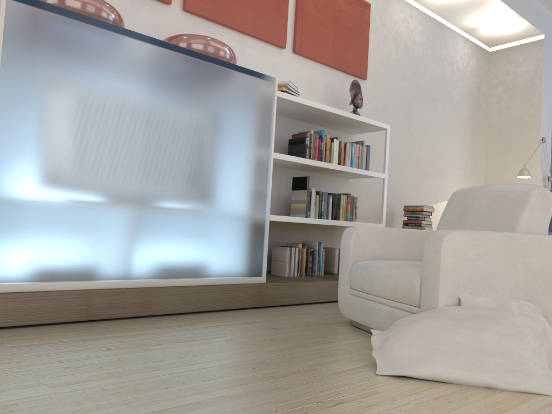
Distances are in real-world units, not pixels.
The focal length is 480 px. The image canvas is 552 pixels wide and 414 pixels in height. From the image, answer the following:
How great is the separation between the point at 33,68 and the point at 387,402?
2.12 meters

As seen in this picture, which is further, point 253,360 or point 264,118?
point 264,118

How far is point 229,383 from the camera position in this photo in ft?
5.31

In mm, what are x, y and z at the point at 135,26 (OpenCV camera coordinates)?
(-978, -1255, 3318)

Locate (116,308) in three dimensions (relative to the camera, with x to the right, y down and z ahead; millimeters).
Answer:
(-838, 532, 2514)

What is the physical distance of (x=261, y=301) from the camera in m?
3.15

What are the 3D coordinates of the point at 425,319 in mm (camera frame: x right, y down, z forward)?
(610, 460, 1958)

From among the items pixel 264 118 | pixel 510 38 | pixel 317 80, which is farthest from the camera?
pixel 510 38

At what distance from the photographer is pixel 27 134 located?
2.26 metres

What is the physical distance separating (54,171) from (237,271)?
1255 millimetres

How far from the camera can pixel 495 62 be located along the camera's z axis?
6633mm

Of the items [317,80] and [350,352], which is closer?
[350,352]

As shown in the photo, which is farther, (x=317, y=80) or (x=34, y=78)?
(x=317, y=80)

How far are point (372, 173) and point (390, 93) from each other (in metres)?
1.38

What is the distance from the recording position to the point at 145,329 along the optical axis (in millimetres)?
2343

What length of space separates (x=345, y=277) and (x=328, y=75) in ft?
8.01

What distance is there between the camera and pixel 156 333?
2.28m

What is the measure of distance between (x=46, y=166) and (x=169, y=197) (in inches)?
26.5

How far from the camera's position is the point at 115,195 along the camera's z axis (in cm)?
254

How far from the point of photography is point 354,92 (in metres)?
4.45

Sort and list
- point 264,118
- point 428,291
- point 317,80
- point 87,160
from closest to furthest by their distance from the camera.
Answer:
point 428,291 < point 87,160 < point 264,118 < point 317,80

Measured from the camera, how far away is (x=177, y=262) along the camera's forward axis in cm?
278

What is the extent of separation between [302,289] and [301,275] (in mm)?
453
